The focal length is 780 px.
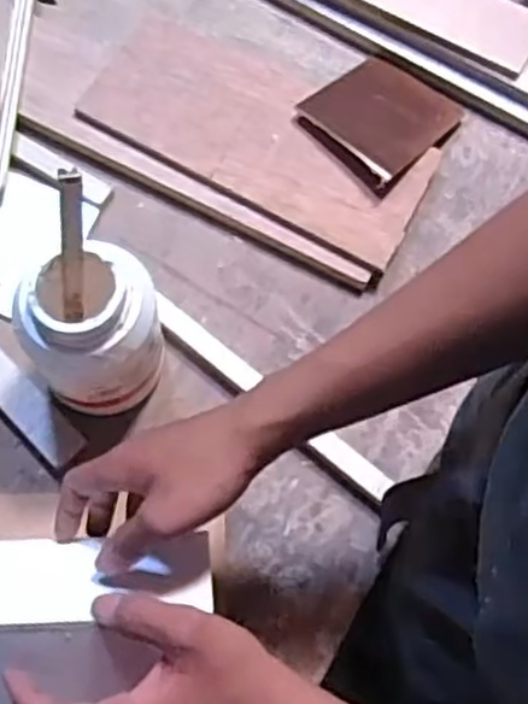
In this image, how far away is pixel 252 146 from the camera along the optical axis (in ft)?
2.260

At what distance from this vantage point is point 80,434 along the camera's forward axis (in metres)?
0.615

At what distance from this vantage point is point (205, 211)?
0.686 metres

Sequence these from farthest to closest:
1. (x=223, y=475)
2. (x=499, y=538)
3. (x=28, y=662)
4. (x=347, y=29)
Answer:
(x=347, y=29) → (x=28, y=662) → (x=223, y=475) → (x=499, y=538)

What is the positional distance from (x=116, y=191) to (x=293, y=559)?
0.346 m

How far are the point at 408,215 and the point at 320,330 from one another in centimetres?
12.7

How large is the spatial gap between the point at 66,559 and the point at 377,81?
1.671 feet

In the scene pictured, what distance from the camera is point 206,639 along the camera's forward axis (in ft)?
1.408

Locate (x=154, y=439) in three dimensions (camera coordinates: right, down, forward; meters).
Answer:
(-0.064, 0.050, 0.465)

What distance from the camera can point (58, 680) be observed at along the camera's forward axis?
50.1cm

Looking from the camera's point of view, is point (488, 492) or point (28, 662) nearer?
point (488, 492)

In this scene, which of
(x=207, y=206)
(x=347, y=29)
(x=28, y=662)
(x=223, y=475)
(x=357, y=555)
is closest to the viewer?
(x=223, y=475)

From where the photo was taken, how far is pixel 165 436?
0.462 metres

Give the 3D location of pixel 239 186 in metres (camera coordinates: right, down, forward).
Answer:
(-0.022, -0.146, 0.677)

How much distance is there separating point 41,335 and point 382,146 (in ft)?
1.151

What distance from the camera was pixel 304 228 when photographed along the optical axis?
2.199ft

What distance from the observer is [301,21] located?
0.762 m

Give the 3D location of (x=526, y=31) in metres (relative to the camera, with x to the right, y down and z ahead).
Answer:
(0.253, -0.308, 0.737)

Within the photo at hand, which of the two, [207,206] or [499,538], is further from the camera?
[207,206]

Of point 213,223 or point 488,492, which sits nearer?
point 488,492

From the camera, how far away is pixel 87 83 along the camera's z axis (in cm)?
70.1

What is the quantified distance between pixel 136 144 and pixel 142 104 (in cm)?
4.0

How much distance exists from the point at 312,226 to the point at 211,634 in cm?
35.7
